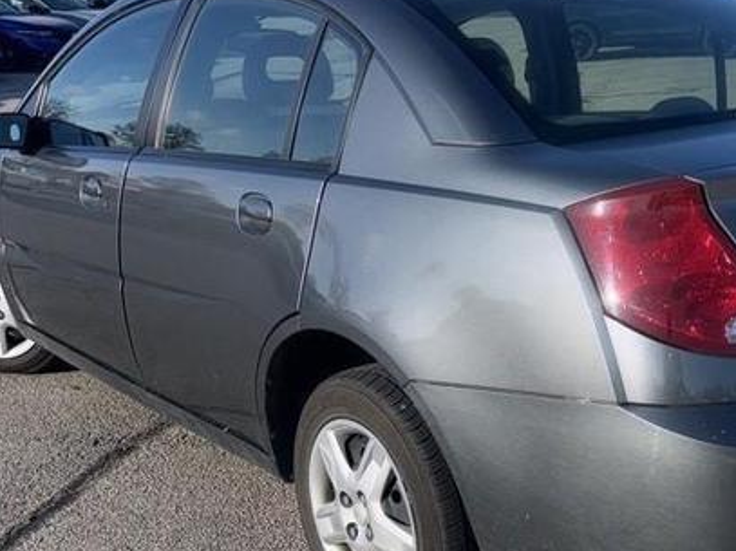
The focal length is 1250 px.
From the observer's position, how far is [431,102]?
289 centimetres

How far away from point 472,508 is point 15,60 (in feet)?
73.6

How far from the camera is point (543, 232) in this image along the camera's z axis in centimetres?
247

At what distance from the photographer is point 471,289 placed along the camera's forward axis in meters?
2.59

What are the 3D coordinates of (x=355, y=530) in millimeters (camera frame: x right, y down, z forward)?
(-31, 632, 3093)

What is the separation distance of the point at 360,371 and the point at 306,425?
0.30m

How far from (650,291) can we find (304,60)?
53.2 inches

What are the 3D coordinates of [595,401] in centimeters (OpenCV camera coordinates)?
(44, 24, 238)

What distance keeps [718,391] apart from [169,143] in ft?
6.57

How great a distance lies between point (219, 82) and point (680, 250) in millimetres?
1706

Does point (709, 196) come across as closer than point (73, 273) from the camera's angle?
Yes

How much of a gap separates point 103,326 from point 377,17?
155cm

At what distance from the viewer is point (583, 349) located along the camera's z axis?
239 centimetres

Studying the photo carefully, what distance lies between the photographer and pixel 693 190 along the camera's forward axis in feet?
7.88

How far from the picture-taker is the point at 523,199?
254 centimetres

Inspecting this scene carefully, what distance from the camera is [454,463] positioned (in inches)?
105

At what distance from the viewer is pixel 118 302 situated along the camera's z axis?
157 inches

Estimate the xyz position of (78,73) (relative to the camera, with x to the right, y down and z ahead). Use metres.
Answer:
(-0.99, -0.70, 4.53)

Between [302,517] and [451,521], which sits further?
[302,517]

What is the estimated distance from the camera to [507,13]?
10.7 feet

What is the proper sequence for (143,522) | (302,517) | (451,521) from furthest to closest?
(143,522), (302,517), (451,521)

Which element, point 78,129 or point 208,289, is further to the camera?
point 78,129

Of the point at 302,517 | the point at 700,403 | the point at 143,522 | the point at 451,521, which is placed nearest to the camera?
the point at 700,403
